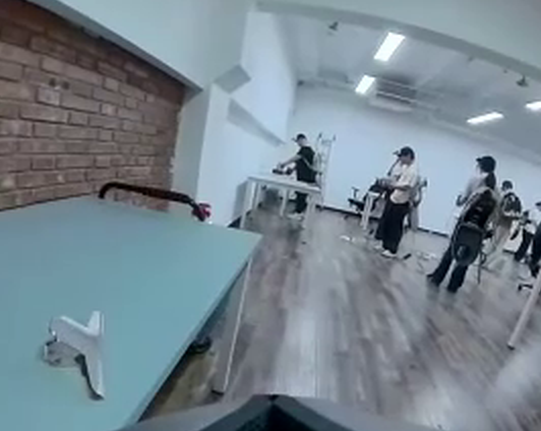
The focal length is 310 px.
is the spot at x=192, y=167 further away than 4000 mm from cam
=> nope
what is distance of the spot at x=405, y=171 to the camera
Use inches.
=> around 170.6 in
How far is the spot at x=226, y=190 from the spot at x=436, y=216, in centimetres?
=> around 433.0 cm
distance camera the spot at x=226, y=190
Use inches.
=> around 136.7 in
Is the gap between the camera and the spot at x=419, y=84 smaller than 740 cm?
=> yep
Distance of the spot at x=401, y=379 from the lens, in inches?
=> around 60.4 in
